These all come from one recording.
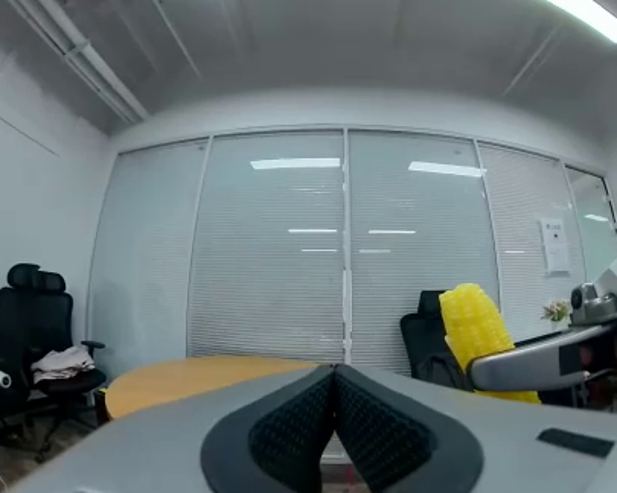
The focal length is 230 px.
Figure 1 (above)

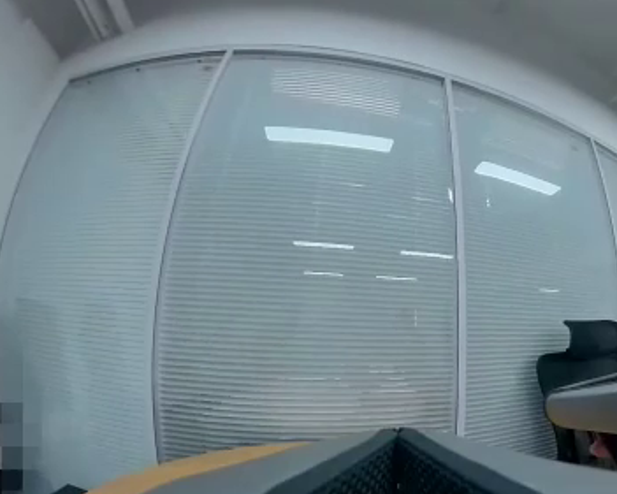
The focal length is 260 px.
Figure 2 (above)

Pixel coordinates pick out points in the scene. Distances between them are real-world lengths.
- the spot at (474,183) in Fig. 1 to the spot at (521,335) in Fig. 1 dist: 121 centimetres
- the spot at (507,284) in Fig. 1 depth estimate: 128 centimetres
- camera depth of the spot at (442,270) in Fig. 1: 136 centimetres
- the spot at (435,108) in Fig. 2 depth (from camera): 113 centimetres
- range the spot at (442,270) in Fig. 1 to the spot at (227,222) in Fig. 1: 151 centimetres
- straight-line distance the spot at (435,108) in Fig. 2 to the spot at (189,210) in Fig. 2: 114 centimetres
